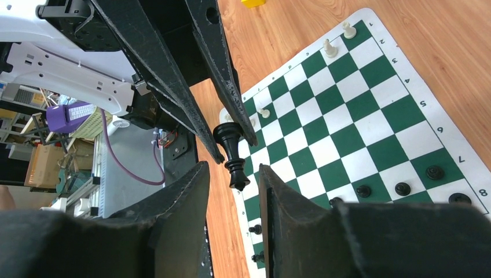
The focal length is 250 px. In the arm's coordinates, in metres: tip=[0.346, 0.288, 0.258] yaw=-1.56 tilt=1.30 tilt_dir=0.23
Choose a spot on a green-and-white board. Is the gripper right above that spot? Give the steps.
Green-and-white board: at (358, 128)
Where the gripper would land: (233, 167)
Offset right in the picture ~ 0.024 m
Offset up in the picture ~ 0.094 m
Picture right, in the arm's axes = (cos(yaw), sin(yaw)) = (cos(-1.56), sin(-1.56)) = (0.011, -1.000)
Picture up, in the arm's axes = (-sin(yaw), cos(yaw)) = (1.000, 0.011)
Move = offset right * picture right + offset up * picture up = 0.024 * (0.011, -1.000) + 0.094 * (1.000, 0.011) = (0.094, -0.023) m
Goal = tip + move = (0.346, 0.288) + (0.094, -0.023) = (0.440, 0.265) m
Distance to move = sqrt(0.094**2 + (-0.023)**2) = 0.097 m
Lined up (within 0.02 m)? 0.097 >= 0.02, so no
